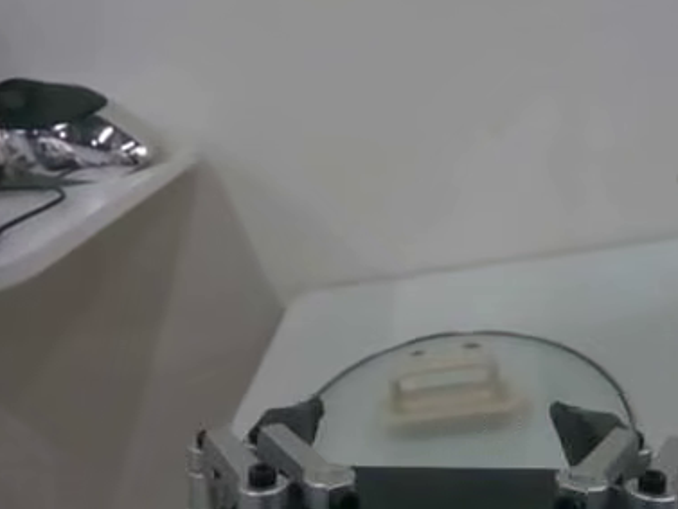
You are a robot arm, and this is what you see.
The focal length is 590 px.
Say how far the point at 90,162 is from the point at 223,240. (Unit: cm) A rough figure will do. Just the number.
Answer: 18
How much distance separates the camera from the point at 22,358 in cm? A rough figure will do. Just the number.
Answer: 91
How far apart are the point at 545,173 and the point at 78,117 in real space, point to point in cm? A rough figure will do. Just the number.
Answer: 52
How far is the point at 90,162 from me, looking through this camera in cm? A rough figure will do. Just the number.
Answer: 68
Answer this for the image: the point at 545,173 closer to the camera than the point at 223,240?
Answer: yes
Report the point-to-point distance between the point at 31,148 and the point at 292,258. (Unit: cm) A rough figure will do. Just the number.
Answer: 31
